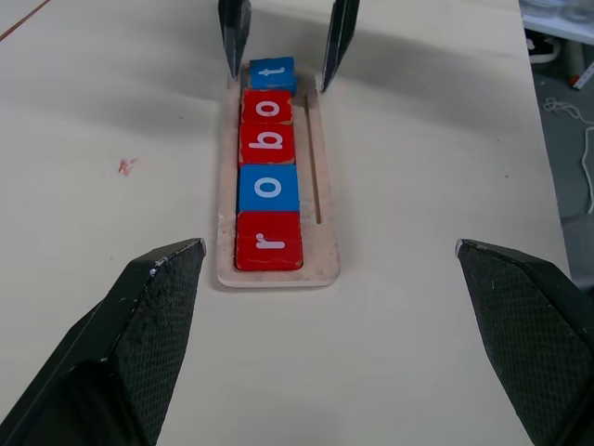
How much jaw opening does the blue tile seen at x=269, y=188 require?
1) 3.0 cm 2) 4.2 cm
=> 1)
What's the range from the camera to the wooden tray?
1) 9.5 cm 2) 17.8 cm 3) 33.3 cm 4) 62.4 cm
=> 2)
Please determine how far apart the blue tile seen at x=269, y=188 and the wooden tray seen at x=320, y=269 are.
1) 8.3 cm 2) 5.0 cm
=> 2)
For this image, determine the depth of the blue tile seen at x=269, y=188.
1) 19.2 cm 2) 9.8 cm
=> 1)
